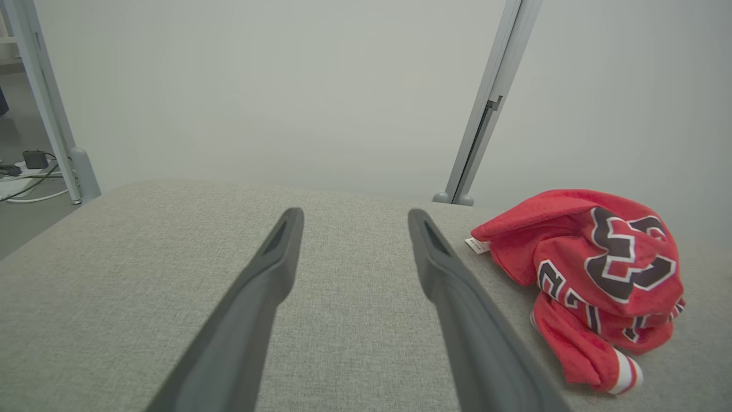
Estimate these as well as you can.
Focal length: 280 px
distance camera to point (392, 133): 26.4 inches
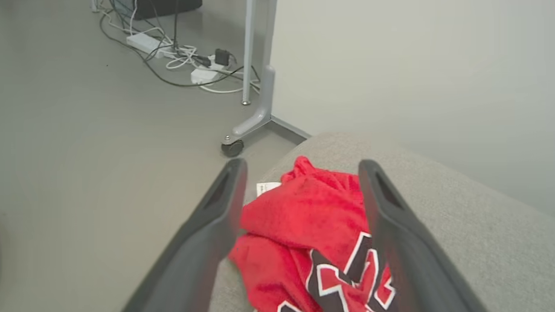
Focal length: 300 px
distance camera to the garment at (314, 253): 8.4 inches
